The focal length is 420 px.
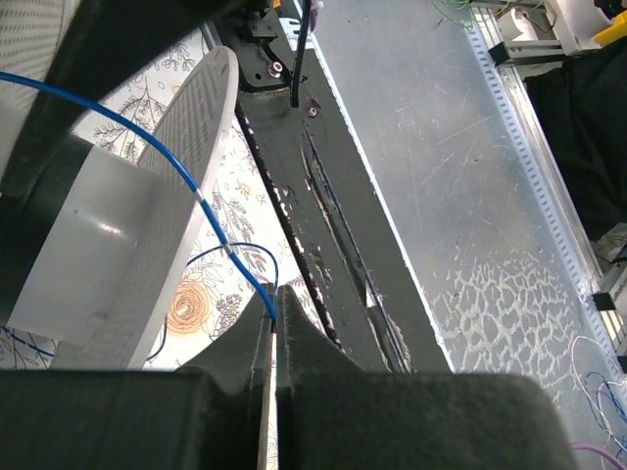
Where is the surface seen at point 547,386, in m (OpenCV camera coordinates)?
(0.296, 0.193, 0.553)

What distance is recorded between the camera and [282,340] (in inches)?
3.63

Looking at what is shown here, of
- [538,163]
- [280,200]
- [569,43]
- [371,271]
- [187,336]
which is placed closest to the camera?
[187,336]

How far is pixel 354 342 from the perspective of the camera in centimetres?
38.2

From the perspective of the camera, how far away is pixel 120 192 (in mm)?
149

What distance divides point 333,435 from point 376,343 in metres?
0.38

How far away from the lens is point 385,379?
0.03 metres

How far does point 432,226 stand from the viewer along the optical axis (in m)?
0.49

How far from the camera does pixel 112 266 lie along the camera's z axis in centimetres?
14.7

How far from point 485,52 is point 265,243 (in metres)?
0.55

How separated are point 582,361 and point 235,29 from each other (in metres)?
0.64

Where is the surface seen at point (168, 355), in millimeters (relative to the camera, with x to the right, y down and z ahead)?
(-99, 83, 281)

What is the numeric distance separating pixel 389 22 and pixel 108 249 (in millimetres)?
516

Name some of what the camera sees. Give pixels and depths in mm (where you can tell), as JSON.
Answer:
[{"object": "white spool", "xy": [100, 235], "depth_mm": 144}, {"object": "thin blue cable", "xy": [160, 147]}]

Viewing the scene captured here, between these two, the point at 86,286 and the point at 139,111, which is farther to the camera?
the point at 139,111

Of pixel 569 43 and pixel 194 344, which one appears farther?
pixel 569 43

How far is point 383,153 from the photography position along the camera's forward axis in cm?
47.1

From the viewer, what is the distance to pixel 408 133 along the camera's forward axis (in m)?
0.51
